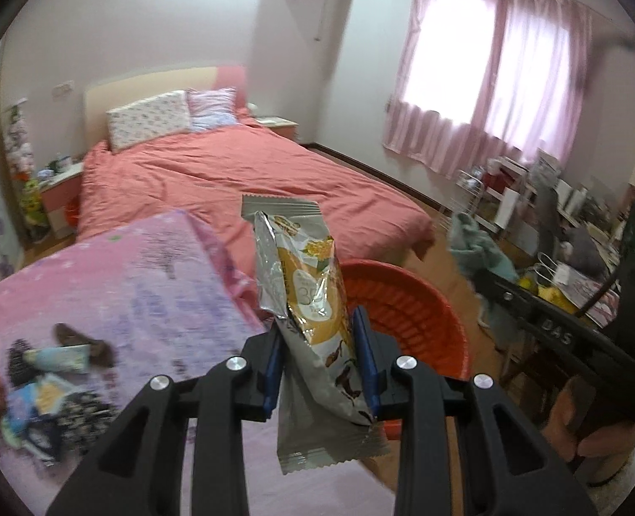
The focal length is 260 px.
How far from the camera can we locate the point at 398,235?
1.00 m

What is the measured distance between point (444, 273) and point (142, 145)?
225.7cm

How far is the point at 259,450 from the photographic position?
0.18 m

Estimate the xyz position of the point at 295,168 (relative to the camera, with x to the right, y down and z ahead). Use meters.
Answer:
(-0.116, -0.476, 1.313)

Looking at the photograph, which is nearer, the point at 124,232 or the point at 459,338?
the point at 459,338

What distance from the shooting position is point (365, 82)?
7.241 feet

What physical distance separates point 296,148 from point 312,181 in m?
0.53

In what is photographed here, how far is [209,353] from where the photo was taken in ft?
0.82

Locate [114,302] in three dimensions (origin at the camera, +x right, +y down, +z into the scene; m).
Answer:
(-0.275, 0.061, 0.265)

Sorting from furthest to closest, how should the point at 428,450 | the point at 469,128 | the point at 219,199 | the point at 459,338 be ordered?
1. the point at 469,128
2. the point at 219,199
3. the point at 459,338
4. the point at 428,450

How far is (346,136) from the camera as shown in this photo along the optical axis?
2.68 meters

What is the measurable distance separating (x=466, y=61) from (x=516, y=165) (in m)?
0.99

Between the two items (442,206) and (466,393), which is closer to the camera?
(466,393)

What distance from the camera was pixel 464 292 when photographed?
1.42 metres

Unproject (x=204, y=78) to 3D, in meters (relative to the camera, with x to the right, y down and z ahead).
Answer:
(-0.964, -1.499, 1.630)

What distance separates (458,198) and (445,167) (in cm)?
30.7

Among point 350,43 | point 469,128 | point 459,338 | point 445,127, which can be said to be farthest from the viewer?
point 350,43

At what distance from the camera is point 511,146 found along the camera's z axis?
1.45 meters

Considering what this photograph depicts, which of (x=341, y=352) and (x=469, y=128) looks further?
(x=469, y=128)

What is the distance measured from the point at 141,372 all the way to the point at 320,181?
3.721 ft

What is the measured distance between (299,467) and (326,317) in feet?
0.23

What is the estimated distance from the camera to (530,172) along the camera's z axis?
1234 mm

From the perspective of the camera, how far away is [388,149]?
238.8cm
